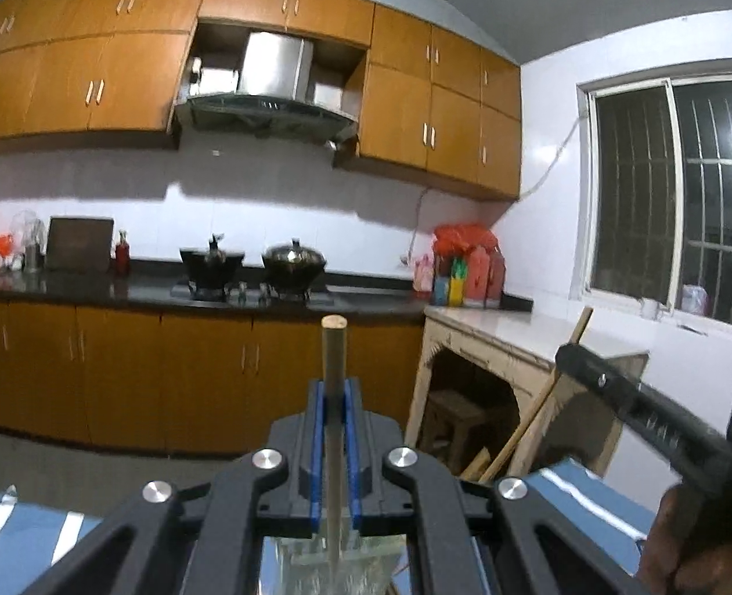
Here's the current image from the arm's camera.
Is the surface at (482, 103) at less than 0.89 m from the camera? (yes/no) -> no
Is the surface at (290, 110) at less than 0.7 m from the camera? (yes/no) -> no
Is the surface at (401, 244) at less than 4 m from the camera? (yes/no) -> yes
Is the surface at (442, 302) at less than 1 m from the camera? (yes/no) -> no
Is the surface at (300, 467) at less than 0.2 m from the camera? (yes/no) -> yes
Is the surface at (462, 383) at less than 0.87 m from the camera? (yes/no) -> no
